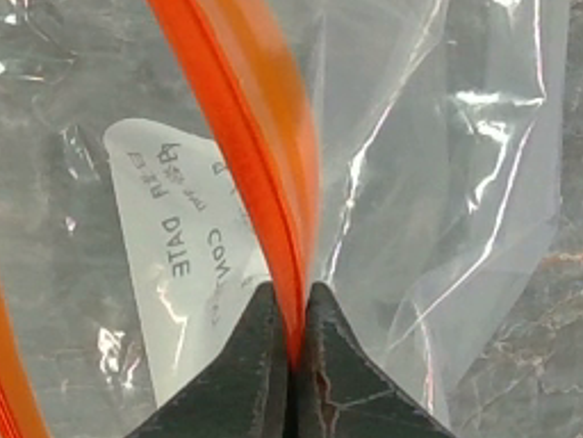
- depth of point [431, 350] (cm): 34.5
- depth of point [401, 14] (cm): 29.7
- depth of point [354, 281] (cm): 31.5
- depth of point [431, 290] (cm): 33.7
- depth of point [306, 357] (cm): 11.2
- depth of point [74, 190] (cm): 26.0
